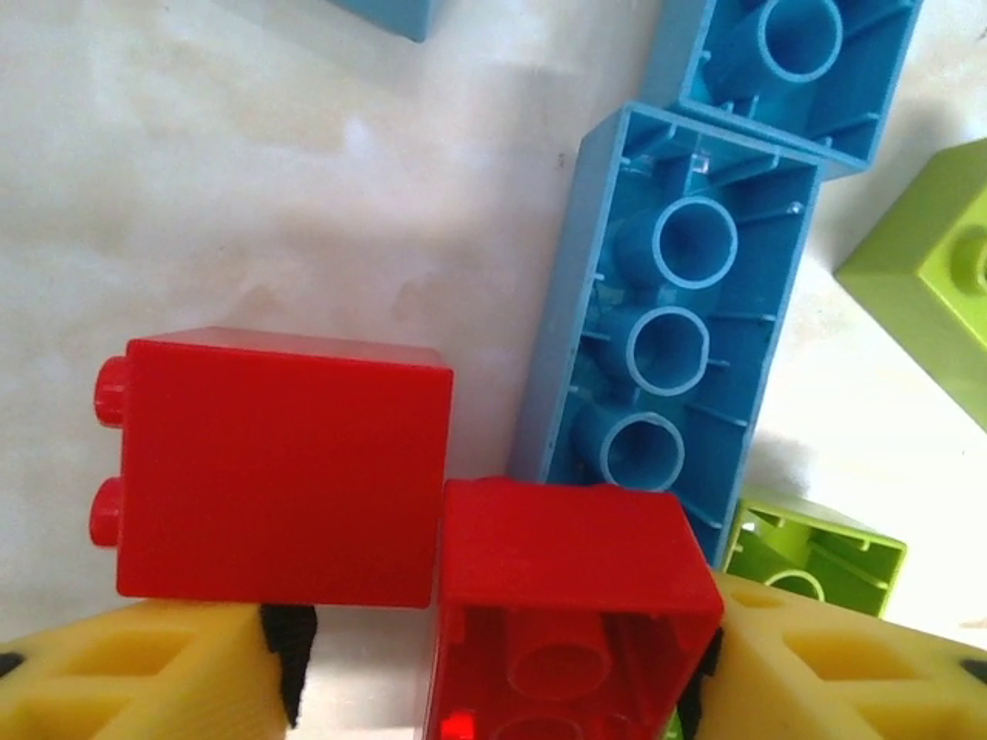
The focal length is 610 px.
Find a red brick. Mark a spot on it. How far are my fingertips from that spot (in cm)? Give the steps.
Where the fingertips would meet: pixel (488, 596), depth ≈ 9.4 cm
Red brick: pixel (563, 602), depth ≈ 6.5 cm
Forward = object depth - fingertip depth = 6.5 - 9.4 = -2.9 cm
Right of the fingertips ≈ 0.8 cm
Down from the fingertips ≈ -1.0 cm
Distance = sqrt(forward^2 + right^2 + down^2) = sqrt((-2.9)^2 + 0.8^2 + (-1.0)^2) = 3.2 cm
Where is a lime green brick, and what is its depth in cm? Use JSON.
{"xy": [932, 293], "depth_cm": 9.8}
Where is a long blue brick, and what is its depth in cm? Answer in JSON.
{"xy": [671, 326], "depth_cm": 9.4}
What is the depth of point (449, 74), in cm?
10.0
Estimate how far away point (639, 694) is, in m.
0.078
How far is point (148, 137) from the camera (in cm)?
9.5
